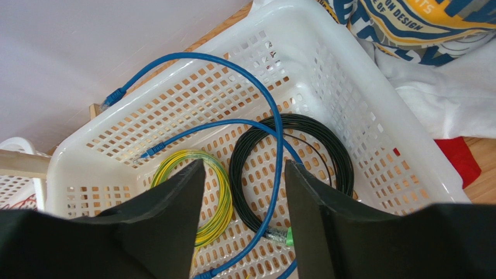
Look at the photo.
Question: In a left-right mirrored copy of the photo, which side of the yellow-green coil at (218, 192) is the black coil at (326, 145) on, right or left?
A) left
B) right
Answer: A

Question: Does nudging the yellow-green coil at (218, 192) on its right side, as the camera sees it, move it closer or farther, relative to the black coil at (326, 145)?
A) closer
B) farther
Answer: B

Question: With pixel rows counted downward from the top edge, which has the smaller row number, the black coil at (326, 145) or the yellow-green coil at (218, 192)?
A) the yellow-green coil
B) the black coil
Answer: B

